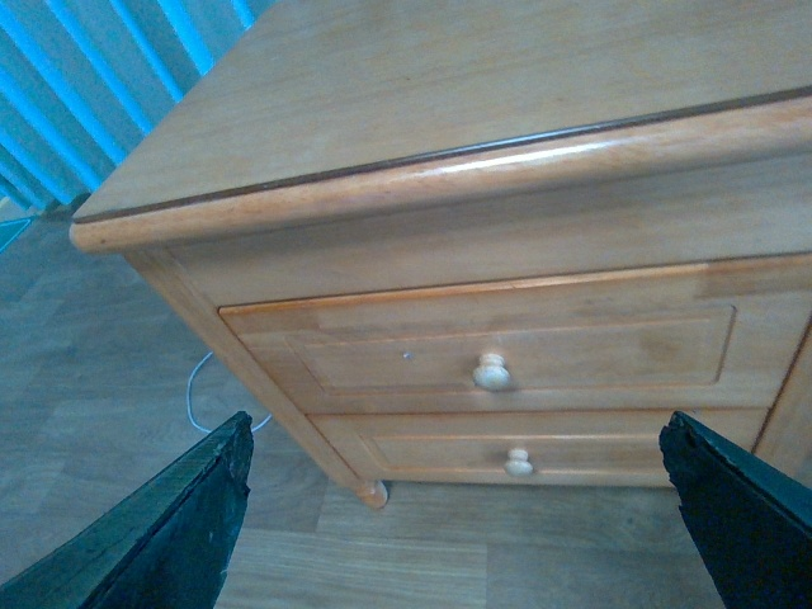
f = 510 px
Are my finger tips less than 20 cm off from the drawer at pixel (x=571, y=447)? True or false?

false

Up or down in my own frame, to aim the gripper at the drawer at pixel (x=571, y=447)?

down

